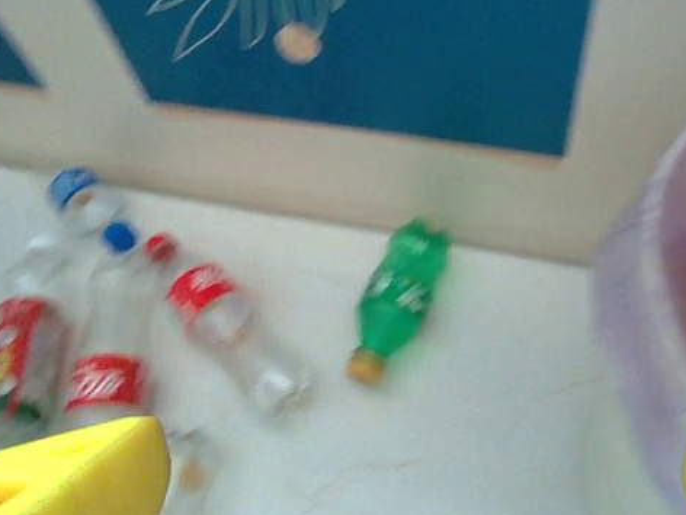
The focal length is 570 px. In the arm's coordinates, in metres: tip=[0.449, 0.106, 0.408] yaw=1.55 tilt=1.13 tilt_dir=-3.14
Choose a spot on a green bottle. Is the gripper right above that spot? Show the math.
Green bottle: at (400, 288)
Where the gripper would land: below the image
Gap right in the image ≈ -0.038 m
Gap up in the image ≈ 0.246 m
Image right, in the arm's axes = (cos(yaw), sin(yaw)) = (cos(1.55), sin(1.55)) = (0.021, 1.000)
Image up, in the arm's axes = (-sin(yaw), cos(yaw)) = (-1.000, 0.021)
Move = gap right × image right + gap up × image up = -0.038 × (0.021, 1.000) + 0.246 × (-1.000, 0.021) = (-0.247, -0.033) m
Goal = tip + move = (0.449, 0.106) + (-0.247, -0.033) = (0.202, 0.073) m
Length of the move = √((-0.247)² + (-0.033)²) = 0.249 m
Lined up (within 0.02 m)? 0.249 ≥ 0.02, so no
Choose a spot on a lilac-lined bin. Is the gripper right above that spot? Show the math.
Lilac-lined bin: at (654, 288)
Where the gripper would land: below the image
Gap right in the image ≈ 0.081 m
Gap up in the image ≈ 0.088 m
Image right, in the arm's axes = (cos(yaw), sin(yaw)) = (cos(1.55), sin(1.55)) = (0.021, 1.000)
Image up, in the arm's axes = (-sin(yaw), cos(yaw)) = (-1.000, 0.021)
Move = gap right × image right + gap up × image up = 0.081 × (0.021, 1.000) + 0.088 × (-1.000, 0.021) = (-0.086, 0.083) m
Goal = tip + move = (0.449, 0.106) + (-0.086, 0.083) = (0.363, 0.189) m
Length of the move = √((-0.086)² + 0.083²) = 0.120 m
Lined up (within 0.02 m)? 0.120 ≥ 0.02, so no
